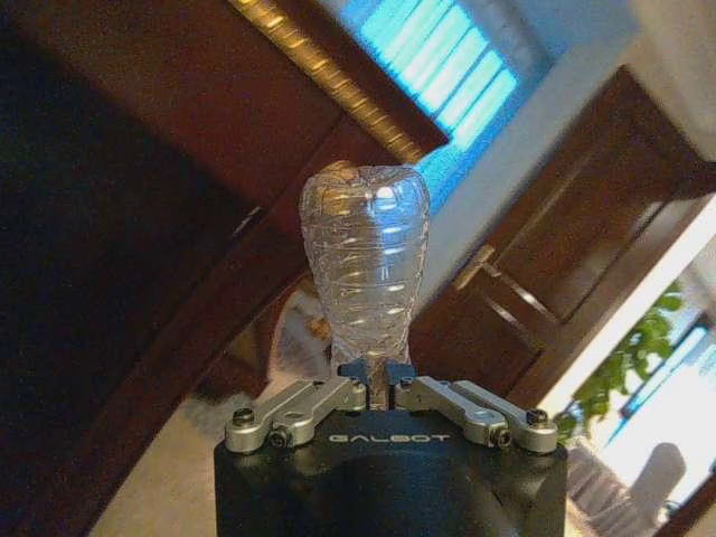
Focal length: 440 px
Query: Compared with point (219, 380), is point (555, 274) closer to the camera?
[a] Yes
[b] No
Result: [b] No
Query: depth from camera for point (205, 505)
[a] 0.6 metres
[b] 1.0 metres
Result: [b] 1.0 metres
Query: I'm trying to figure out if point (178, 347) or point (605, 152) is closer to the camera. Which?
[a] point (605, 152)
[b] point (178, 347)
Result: [b] point (178, 347)
